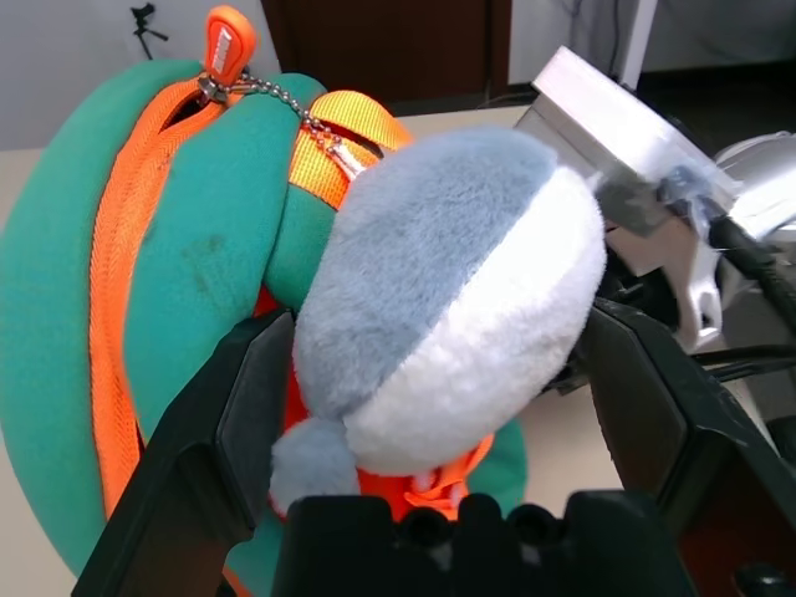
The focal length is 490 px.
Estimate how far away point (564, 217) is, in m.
0.101
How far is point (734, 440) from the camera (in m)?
0.071
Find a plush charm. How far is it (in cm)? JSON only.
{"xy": [437, 300], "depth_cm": 9.3}
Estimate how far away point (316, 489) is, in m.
0.094
